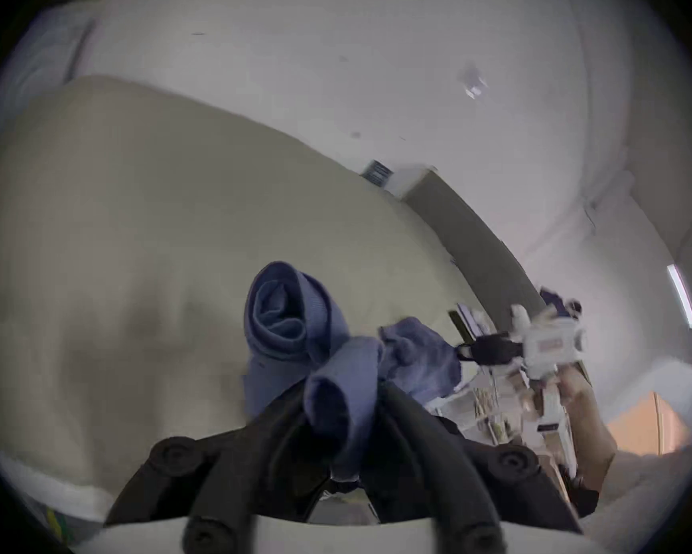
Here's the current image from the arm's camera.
* **the surface at <411, 216> distance to camera:** 1272 millimetres
* **depth reading for the surface at <475, 213>:** 1112 millimetres
* **distance from the surface at <288, 174> to the surface at <475, 213>:** 1021 millimetres
* **the surface at <248, 157> vs the surface at <288, 174> farther:** The surface at <288, 174>
* **the surface at <275, 258> camera range:** 387 millimetres
